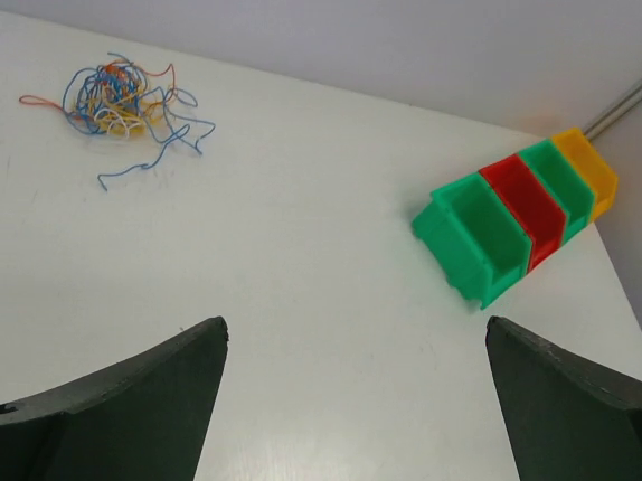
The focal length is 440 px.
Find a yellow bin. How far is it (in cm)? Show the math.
Location: (573, 142)
Endpoints: (571, 130), (608, 208)
Size in pixels = √((608 - 571)² + (208 - 130)²) = 86 px
Actual size ≈ 17.4 cm
Depth = focal length × actual size / size in pixels = 440 × 17.4 / 86 = 89.0 cm
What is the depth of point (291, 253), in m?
0.571
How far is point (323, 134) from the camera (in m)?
0.686
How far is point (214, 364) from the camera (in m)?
0.136
